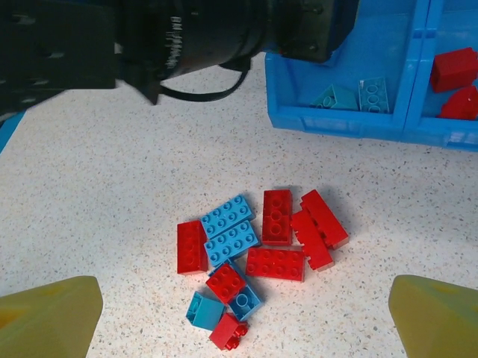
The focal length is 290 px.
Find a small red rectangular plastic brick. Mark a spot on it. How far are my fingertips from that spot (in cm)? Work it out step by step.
Where the fingertips would meet: pixel (244, 290), depth ≈ 9.3 cm
Small red rectangular plastic brick: pixel (191, 235), depth ≈ 37.0 cm
Forward = object depth − fingertip depth = 37.0 − 9.3 = 27.7 cm
Right of the fingertips ≈ -6.3 cm
Down from the fingertips ≈ 3.3 cm
Distance = √(forward² + right² + down²) = √(27.7² + (-6.3)² + 3.3²) = 28.6 cm
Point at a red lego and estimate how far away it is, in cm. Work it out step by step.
Position in the image: (266, 262)
Edge pixels: (247, 261), (304, 266)
Apparent span = √((304 − 247)² + (266 − 261)²) = 57 px
Actual span ≈ 6.4 cm
Distance from the camera = focal length × actual span ÷ apparent span = 290 × 6.4 ÷ 57 = 32.6 cm
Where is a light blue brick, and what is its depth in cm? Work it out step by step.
Position in the image: (234, 212)
Edge pixels: (204, 227), (248, 205)
Apparent span = √((248 − 204)² + (227 − 205)²) = 49 px
Actual span ≈ 6.3 cm
Distance from the camera = focal length × actual span ÷ apparent span = 290 × 6.3 ÷ 49 = 37.3 cm
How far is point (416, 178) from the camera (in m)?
0.329
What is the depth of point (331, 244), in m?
0.303
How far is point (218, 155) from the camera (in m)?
0.432
